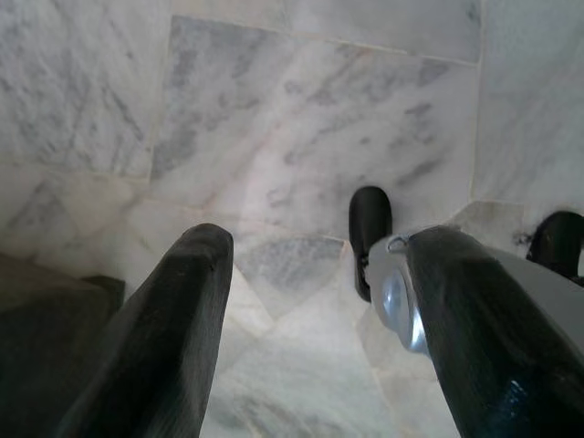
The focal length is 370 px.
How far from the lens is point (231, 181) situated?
0.64m

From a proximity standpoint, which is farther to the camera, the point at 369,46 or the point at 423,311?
the point at 369,46

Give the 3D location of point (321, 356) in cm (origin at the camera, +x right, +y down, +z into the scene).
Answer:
(4.7, 24.4, 65.6)

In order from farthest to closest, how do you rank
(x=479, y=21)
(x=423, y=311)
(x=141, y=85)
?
(x=141, y=85), (x=479, y=21), (x=423, y=311)

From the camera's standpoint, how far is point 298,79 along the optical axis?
23.71 inches

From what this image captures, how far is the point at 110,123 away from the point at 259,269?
1.217 ft

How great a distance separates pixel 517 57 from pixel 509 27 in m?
0.04

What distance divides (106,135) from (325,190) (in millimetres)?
404

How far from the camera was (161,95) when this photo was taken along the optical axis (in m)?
0.64

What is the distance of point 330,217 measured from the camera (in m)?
0.63

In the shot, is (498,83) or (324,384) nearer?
(498,83)

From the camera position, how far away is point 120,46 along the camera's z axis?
2.073ft

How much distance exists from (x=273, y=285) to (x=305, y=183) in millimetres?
186

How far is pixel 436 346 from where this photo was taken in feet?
0.28

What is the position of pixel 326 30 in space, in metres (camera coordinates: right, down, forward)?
(0.049, -0.300, 0.586)

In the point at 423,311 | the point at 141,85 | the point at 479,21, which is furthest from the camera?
the point at 141,85

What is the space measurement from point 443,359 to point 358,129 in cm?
55.6

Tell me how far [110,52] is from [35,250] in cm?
40.7

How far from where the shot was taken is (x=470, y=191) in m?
0.60

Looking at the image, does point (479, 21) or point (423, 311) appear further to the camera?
point (479, 21)

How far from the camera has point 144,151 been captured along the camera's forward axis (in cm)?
65.4

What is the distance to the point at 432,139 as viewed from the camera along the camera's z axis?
592 mm

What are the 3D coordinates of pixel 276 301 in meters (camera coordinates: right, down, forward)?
(-0.034, 0.146, 0.654)
